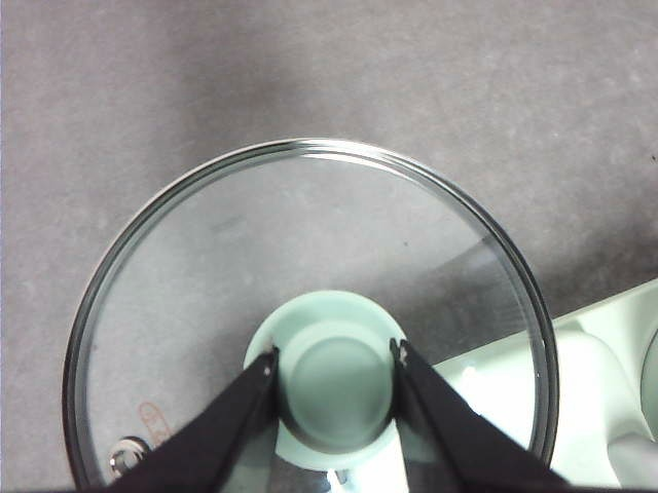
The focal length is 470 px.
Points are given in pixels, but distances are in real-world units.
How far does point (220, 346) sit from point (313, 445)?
24.1cm

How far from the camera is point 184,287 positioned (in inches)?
12.97

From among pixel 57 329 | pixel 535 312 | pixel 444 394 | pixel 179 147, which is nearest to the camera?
pixel 444 394

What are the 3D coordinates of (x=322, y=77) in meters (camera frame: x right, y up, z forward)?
(-0.012, 0.138, 0.379)

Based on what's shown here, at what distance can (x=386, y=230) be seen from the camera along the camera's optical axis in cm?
35.0

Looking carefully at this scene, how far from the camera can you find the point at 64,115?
35.3 centimetres

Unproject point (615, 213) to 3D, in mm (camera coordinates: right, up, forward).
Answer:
(222, 27, 375)

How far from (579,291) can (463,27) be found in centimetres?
23.8

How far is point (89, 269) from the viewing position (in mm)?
333

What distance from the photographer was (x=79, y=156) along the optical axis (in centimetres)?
34.8

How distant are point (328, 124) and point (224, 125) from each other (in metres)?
0.081

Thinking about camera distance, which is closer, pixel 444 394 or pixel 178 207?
pixel 444 394

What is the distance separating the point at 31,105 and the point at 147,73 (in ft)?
0.290

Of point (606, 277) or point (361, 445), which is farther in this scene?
point (606, 277)

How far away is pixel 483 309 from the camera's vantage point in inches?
13.33

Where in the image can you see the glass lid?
(186, 308)

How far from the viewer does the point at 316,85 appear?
377 mm

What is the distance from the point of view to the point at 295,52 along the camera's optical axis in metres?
0.381
